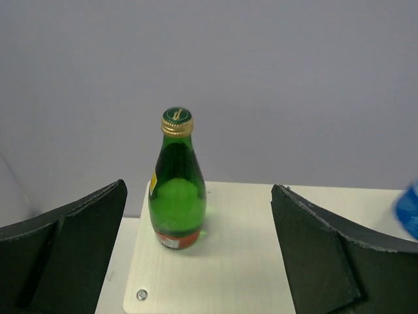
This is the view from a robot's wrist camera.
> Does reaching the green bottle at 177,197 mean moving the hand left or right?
left
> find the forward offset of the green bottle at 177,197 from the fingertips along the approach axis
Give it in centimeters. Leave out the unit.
6.0
